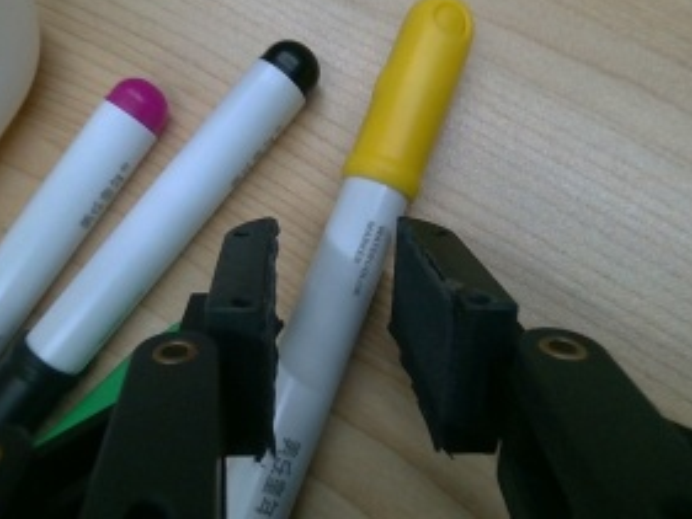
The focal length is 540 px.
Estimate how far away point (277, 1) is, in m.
0.138
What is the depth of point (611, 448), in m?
0.052
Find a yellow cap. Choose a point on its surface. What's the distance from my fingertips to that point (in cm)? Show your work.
Where the fingertips would meet: pixel (332, 255), depth ≈ 11.2 cm
Yellow cap: pixel (414, 84), depth ≈ 11.5 cm
Forward = object depth − fingertip depth = 11.5 − 11.2 = 0.3 cm
Right of the fingertips ≈ 1.8 cm
Down from the fingertips ≈ -3.7 cm
Straight-line distance = √(forward² + right² + down²) = √(0.3² + 1.8² + (-3.7)²) = 4.1 cm
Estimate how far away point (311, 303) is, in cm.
11.2
